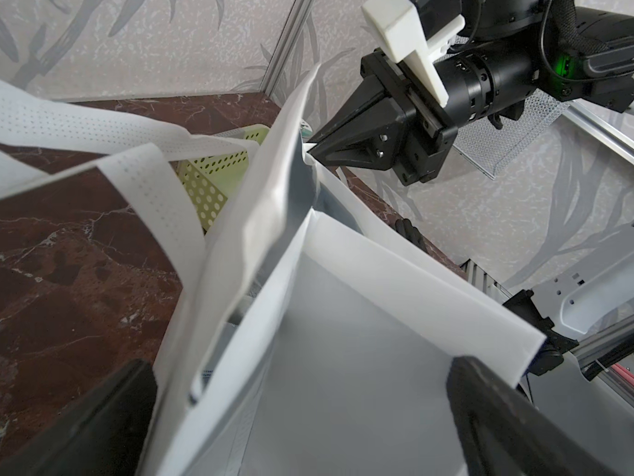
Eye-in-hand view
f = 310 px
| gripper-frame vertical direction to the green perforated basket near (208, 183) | Down. |
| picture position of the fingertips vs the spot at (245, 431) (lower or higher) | Higher. |
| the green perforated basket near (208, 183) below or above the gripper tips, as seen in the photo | Above. |
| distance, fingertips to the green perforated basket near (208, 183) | 33 centimeters. |
